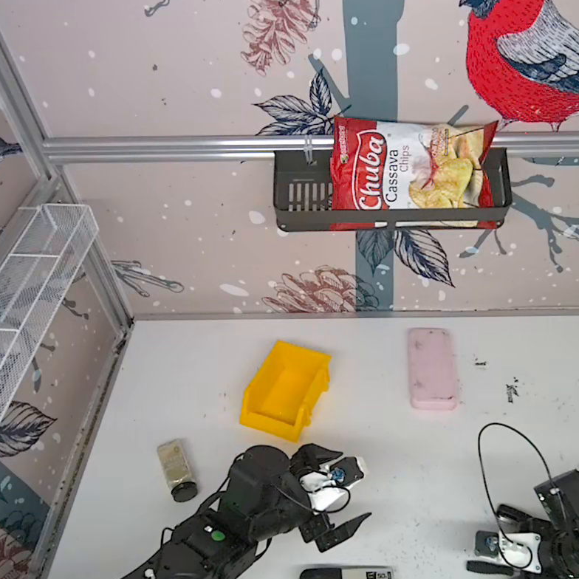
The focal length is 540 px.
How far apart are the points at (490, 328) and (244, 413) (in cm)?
58.6
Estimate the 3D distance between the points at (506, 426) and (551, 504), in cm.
11.3
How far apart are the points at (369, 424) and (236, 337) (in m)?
0.401
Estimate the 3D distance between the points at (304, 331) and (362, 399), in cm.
24.6
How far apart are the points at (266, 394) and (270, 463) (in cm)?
46.1
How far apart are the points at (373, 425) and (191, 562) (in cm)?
52.7
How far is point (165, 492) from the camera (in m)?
0.933
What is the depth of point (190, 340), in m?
1.211
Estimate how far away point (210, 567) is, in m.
0.569
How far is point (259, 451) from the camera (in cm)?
65.6
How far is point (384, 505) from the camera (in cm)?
94.3
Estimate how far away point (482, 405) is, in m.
1.078
